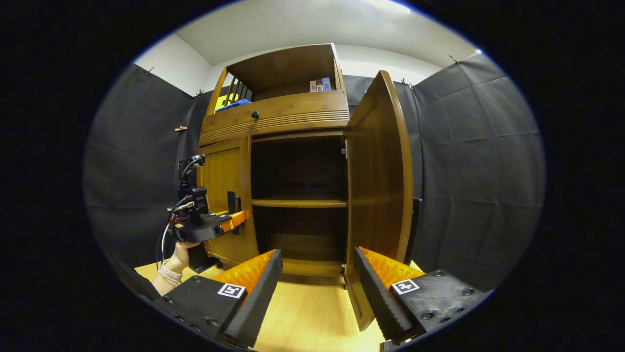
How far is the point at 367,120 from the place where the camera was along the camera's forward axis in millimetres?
216

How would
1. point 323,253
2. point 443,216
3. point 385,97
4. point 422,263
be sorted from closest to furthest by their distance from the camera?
point 385,97 → point 323,253 → point 443,216 → point 422,263

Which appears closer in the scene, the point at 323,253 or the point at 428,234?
the point at 323,253

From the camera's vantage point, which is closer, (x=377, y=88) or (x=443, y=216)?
(x=377, y=88)

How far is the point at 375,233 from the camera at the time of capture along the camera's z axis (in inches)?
7.93

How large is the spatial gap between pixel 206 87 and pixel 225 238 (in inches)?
64.65

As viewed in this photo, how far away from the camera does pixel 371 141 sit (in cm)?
21.1

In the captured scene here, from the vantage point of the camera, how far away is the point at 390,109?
0.439 feet

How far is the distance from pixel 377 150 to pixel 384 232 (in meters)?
0.12

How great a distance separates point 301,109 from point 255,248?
0.52 meters

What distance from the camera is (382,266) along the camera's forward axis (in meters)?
0.10

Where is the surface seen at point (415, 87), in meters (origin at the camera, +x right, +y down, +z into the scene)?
(0.836, -0.857, 0.858)

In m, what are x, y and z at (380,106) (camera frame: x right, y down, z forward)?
(0.081, -0.100, 0.158)

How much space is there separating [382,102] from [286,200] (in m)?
0.44

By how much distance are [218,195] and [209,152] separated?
18.4cm

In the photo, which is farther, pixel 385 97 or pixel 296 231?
pixel 296 231

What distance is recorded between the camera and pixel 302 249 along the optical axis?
696 millimetres

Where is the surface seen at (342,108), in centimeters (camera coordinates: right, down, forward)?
(8.4, -23.7, 41.3)

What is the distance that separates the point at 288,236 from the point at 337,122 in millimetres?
742

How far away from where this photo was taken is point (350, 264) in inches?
14.89

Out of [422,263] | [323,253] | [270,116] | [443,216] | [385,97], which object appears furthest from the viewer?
[422,263]

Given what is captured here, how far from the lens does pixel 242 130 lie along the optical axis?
458mm

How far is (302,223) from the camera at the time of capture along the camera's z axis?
852 millimetres
